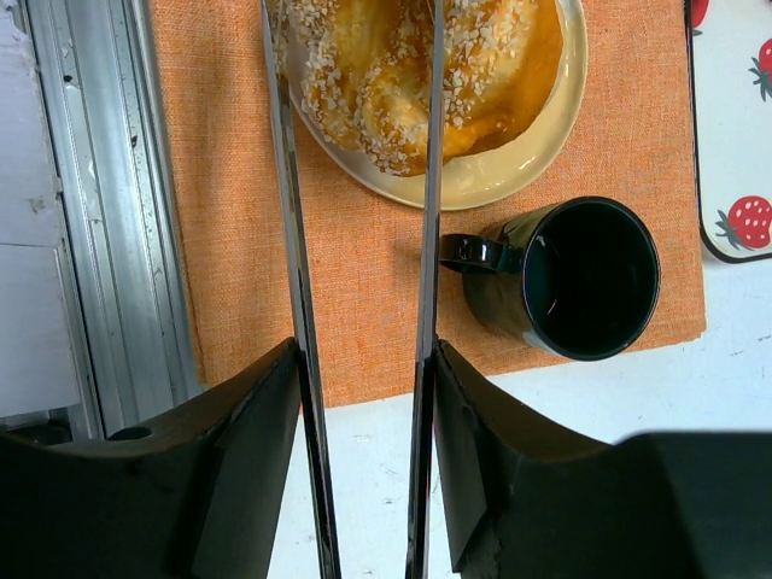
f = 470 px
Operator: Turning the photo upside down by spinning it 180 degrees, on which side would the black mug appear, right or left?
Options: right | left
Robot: left
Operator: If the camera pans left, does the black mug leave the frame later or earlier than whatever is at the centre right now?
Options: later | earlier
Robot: earlier
